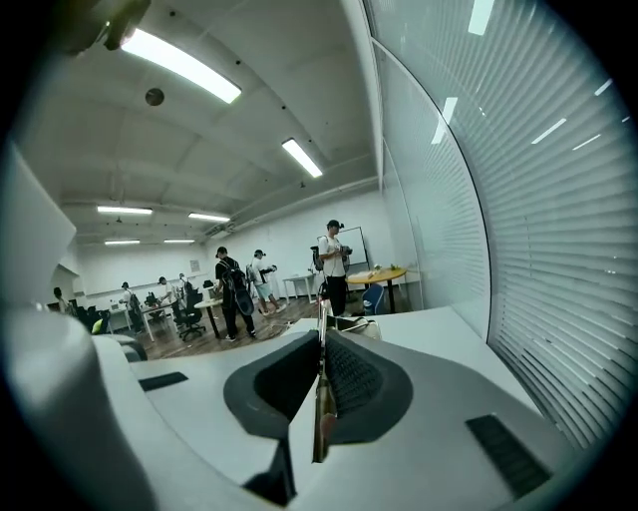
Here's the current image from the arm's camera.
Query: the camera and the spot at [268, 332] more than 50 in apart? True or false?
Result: true
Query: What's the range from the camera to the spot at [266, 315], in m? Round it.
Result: roughly 3.59 m
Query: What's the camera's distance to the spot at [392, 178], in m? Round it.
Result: roughly 1.67 m
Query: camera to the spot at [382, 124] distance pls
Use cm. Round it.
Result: roughly 117 cm
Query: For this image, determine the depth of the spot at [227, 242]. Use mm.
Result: roughly 5874 mm
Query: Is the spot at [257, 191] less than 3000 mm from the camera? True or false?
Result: false
